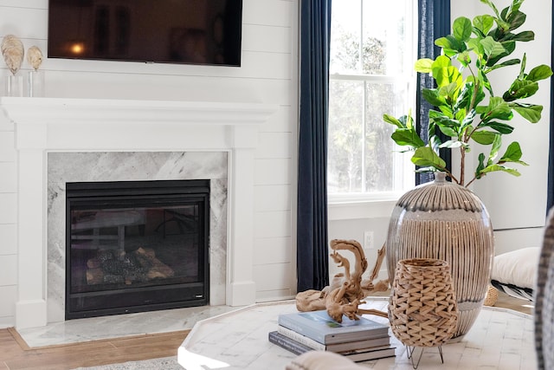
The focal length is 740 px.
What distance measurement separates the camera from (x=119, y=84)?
395cm

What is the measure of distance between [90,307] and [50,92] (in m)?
1.15

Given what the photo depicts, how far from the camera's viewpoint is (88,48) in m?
3.82

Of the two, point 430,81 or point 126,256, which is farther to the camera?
point 430,81

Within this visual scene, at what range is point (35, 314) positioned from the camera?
147 inches

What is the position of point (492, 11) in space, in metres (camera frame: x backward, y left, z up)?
(-5.08, -1.48, 1.19)

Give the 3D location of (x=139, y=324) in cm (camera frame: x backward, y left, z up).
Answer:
(-383, 71, -72)

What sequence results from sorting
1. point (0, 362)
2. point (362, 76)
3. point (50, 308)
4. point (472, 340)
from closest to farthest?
point (472, 340)
point (0, 362)
point (50, 308)
point (362, 76)

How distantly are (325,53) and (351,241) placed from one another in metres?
2.41

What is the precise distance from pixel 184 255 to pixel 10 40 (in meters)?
1.49

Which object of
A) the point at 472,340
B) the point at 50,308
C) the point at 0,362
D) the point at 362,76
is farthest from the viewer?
the point at 362,76

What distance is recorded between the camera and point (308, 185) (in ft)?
14.5

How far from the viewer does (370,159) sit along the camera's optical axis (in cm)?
485

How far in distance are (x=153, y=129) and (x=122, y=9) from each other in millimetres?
652

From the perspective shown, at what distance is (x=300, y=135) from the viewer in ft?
14.4

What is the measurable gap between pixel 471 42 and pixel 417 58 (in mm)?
778

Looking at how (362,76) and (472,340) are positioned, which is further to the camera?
(362,76)

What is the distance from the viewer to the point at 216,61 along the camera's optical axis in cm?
414

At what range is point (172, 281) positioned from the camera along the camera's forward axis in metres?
4.20

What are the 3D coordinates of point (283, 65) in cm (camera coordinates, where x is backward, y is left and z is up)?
(-438, -4, 71)

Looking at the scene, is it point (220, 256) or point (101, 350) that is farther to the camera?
point (220, 256)

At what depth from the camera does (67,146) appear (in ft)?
12.5

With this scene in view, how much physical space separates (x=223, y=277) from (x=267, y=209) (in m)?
0.48
